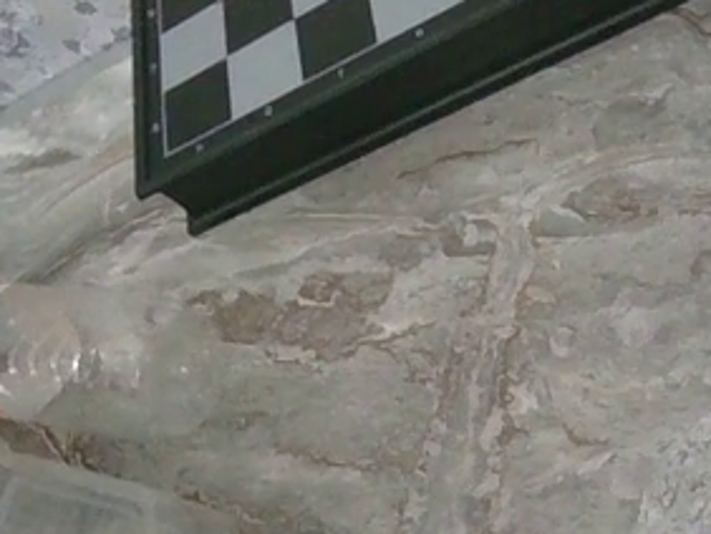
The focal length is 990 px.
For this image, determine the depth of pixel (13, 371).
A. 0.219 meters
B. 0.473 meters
B
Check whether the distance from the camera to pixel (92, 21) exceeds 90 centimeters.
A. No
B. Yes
A
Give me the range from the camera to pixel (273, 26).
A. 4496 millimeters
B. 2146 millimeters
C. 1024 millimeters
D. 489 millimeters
D
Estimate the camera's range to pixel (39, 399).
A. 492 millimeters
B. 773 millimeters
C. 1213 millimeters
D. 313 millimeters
A
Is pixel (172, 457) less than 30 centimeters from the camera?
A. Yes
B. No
B
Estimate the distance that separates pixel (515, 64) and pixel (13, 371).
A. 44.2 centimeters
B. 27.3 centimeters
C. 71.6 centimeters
B
